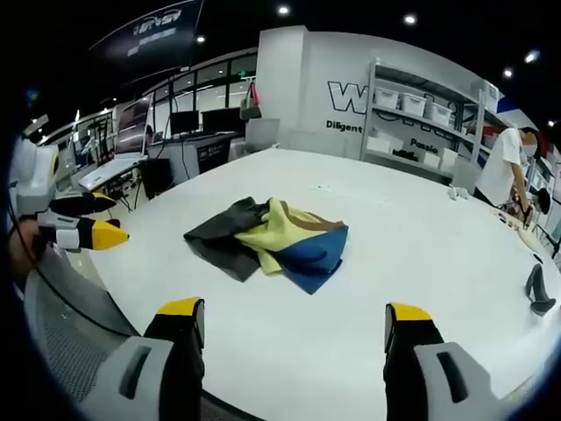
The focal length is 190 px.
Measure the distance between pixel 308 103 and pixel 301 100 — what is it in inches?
5.55

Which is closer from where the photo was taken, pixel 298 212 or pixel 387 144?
pixel 298 212

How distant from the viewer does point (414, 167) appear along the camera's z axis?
2.144m

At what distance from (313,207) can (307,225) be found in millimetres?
168

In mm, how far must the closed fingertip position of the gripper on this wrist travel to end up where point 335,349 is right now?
115

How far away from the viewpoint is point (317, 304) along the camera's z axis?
233 mm

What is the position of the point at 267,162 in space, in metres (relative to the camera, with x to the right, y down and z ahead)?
(-0.112, -0.272, 0.844)

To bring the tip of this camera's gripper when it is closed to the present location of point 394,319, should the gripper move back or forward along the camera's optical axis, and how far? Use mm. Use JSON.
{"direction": "back", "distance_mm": 50}

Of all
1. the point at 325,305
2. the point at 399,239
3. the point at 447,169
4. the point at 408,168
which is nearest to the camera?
the point at 325,305

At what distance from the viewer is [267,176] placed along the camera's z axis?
667 mm

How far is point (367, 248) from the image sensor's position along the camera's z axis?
34.2cm

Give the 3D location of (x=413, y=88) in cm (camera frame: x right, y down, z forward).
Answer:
(174.2, -188.6, 169.9)

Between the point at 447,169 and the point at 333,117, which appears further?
the point at 333,117

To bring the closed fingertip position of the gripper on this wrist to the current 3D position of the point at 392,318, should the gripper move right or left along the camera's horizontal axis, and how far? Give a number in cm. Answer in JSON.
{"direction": "right", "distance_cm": 4.3}

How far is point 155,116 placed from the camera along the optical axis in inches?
146.95

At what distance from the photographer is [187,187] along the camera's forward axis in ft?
1.859

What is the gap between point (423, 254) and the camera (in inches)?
12.78

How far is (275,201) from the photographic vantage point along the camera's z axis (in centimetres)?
32.5

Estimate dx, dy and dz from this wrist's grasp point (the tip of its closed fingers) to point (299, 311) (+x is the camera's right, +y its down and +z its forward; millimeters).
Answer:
(-1, 65, 95)

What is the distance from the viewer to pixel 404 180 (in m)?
0.802

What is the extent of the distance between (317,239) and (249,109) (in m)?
2.604

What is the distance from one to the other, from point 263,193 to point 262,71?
262.5cm

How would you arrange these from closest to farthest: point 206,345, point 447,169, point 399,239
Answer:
1. point 206,345
2. point 399,239
3. point 447,169

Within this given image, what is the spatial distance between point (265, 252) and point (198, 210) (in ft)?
0.829

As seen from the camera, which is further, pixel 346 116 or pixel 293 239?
pixel 346 116

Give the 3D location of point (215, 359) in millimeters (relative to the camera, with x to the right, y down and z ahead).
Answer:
(-86, 158, 153)

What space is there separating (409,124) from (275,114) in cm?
196.2
